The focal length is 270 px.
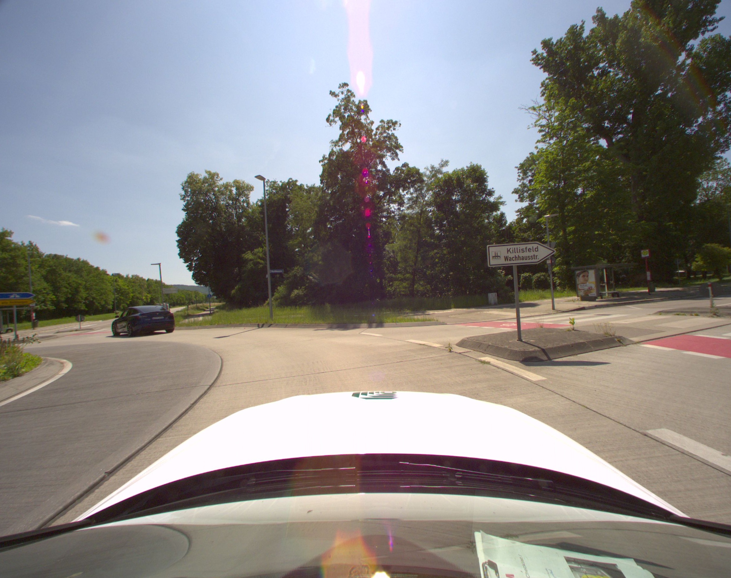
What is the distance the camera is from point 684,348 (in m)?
5.67

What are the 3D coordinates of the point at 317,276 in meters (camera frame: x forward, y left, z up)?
(27.89, 5.42, 1.13)

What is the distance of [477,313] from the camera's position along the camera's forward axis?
15.7 m

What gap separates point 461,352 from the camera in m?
6.27

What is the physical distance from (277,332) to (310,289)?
16.2 meters

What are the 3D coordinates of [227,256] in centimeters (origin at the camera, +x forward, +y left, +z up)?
(4313, 2258, 471)

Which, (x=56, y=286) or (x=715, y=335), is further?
(x=56, y=286)

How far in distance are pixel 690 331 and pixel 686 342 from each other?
1.73 metres

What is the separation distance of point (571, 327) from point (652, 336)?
2039 millimetres

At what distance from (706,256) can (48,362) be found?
5793 cm

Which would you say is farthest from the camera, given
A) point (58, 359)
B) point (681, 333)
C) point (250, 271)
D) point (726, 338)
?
point (250, 271)

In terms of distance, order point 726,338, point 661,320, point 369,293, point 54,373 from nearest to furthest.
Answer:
point 54,373
point 726,338
point 661,320
point 369,293

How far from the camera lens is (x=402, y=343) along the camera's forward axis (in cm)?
787

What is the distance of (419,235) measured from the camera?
89.0ft

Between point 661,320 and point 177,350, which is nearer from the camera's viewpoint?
point 177,350

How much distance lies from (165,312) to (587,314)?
2078 cm

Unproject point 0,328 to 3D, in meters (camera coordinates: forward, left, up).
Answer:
(24.77, 33.47, -3.68)

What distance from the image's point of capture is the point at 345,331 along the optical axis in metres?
11.5

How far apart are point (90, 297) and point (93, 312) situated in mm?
14329

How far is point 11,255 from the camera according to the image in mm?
42013

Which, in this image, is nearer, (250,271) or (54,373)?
(54,373)

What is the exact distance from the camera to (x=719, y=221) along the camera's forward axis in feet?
151

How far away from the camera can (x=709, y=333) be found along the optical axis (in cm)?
688
